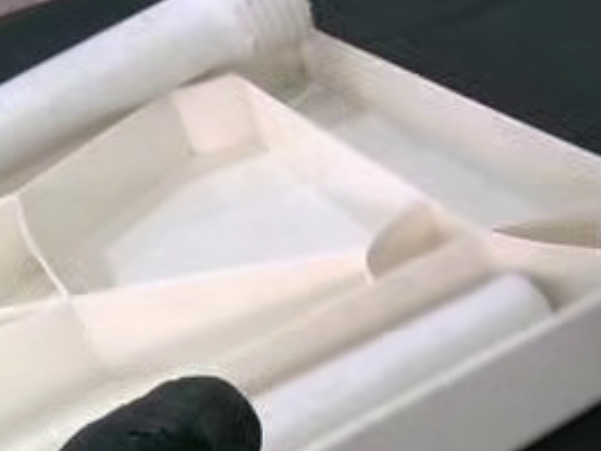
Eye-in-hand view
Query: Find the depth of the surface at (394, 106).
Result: 0.439 m.
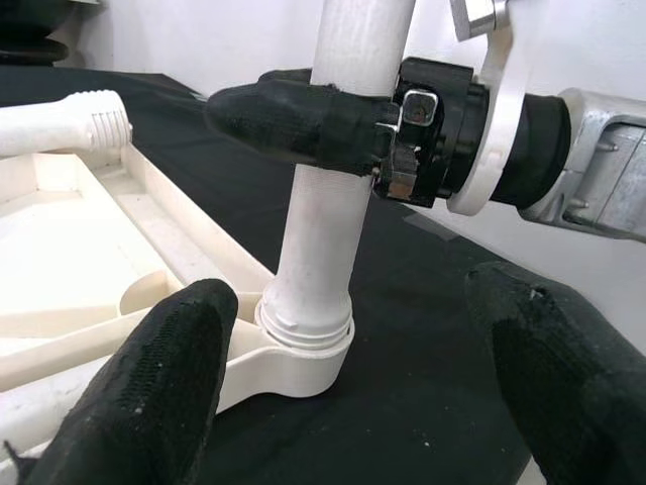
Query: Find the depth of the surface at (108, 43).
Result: 0.874 m.
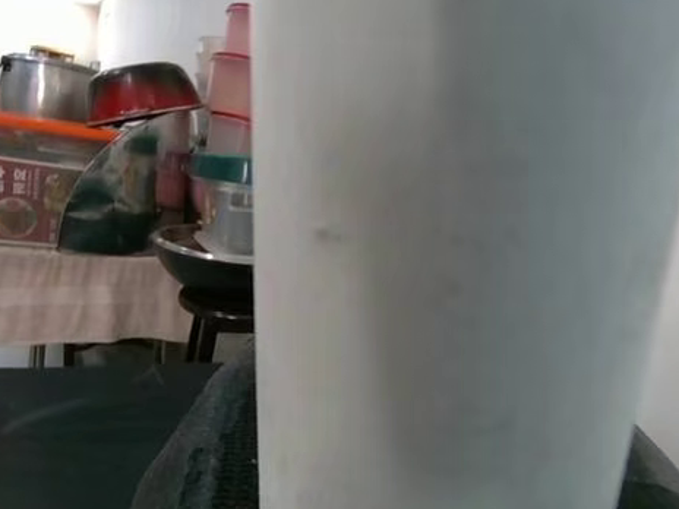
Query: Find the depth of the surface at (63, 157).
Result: 1.218 m.
